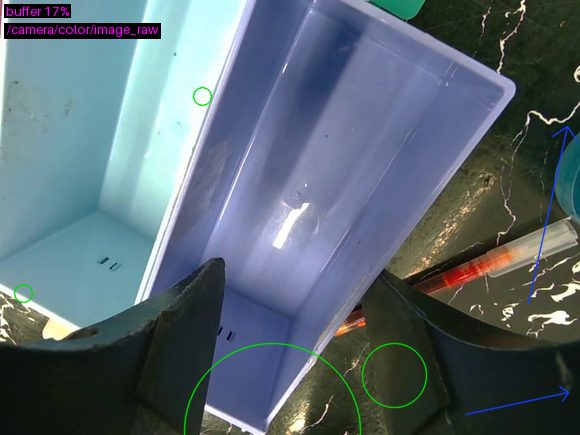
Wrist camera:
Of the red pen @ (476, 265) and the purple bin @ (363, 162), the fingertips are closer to the purple bin.
